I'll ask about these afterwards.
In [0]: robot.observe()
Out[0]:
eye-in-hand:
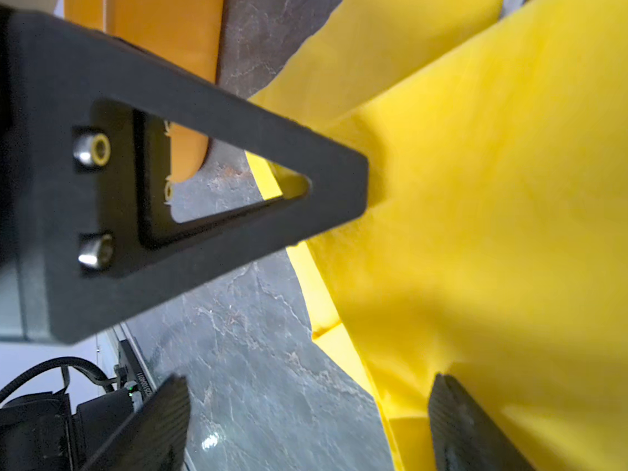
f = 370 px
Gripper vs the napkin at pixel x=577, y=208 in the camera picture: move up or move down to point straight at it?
Up
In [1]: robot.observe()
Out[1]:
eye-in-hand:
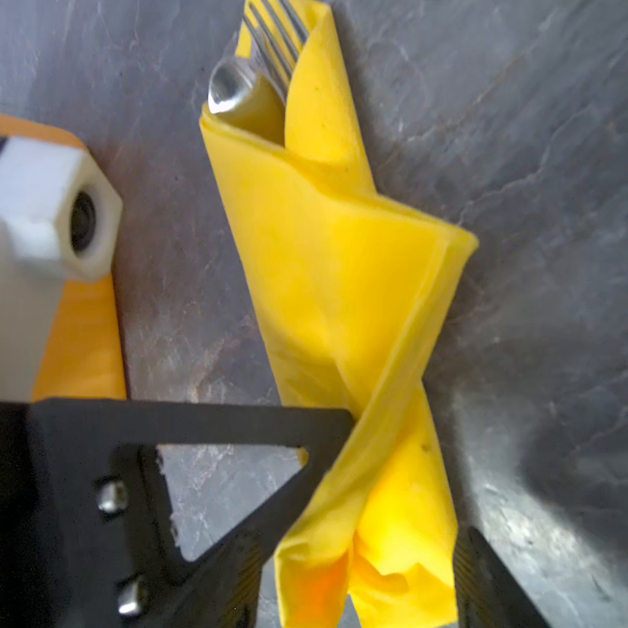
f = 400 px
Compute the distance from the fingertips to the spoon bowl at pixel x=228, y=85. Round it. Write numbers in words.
Fourteen centimetres
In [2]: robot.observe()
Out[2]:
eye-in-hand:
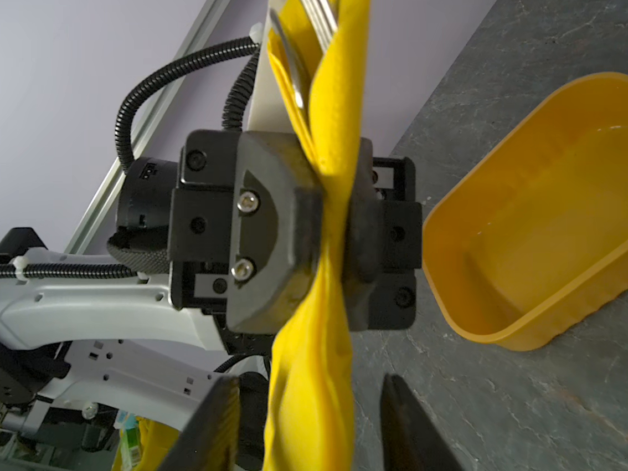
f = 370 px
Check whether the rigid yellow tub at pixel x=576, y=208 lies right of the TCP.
Yes
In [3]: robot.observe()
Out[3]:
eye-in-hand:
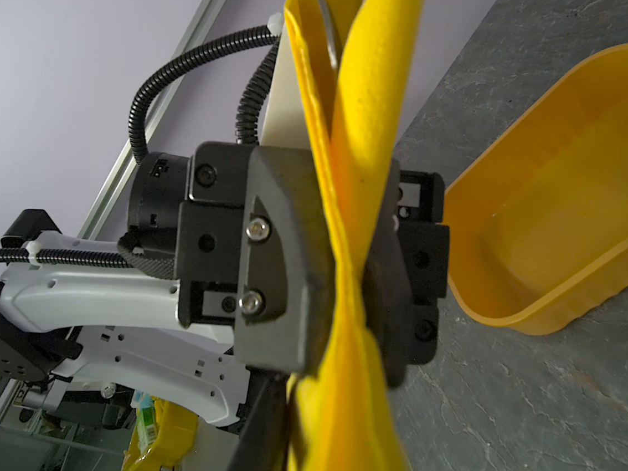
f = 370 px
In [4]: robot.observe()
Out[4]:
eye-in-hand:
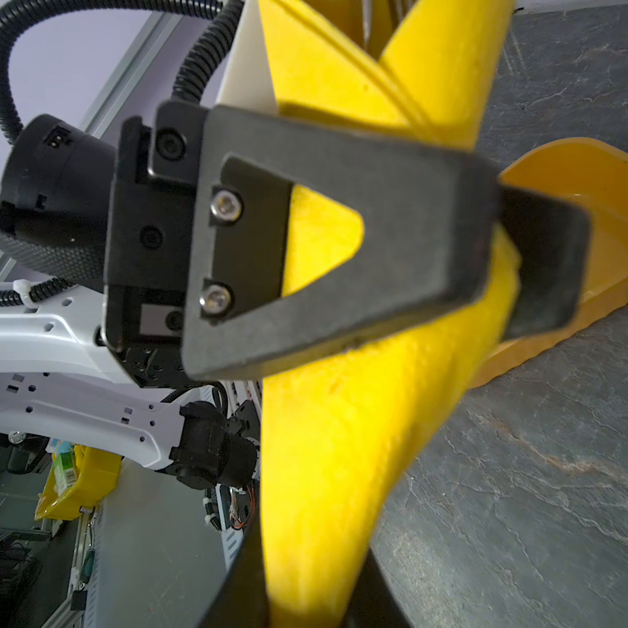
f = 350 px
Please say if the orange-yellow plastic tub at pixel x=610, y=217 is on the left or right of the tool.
Right
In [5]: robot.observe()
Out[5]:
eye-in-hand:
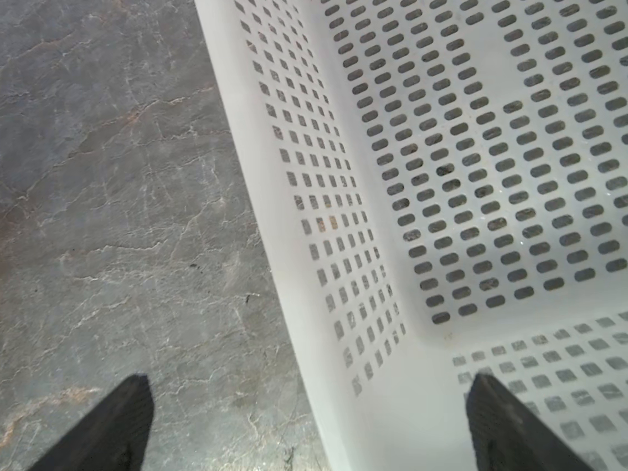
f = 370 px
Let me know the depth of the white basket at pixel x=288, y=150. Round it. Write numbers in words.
Seventeen centimetres
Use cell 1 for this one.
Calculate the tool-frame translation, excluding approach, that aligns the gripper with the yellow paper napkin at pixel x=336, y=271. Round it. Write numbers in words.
Left: zero centimetres, then up: five centimetres
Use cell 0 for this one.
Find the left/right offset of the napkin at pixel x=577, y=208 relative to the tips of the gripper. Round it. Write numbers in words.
Right: six centimetres
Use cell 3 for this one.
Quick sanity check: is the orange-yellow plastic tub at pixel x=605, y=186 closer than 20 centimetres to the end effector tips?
No
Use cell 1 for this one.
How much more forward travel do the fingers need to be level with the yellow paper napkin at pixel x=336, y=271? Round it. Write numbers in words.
Four centimetres
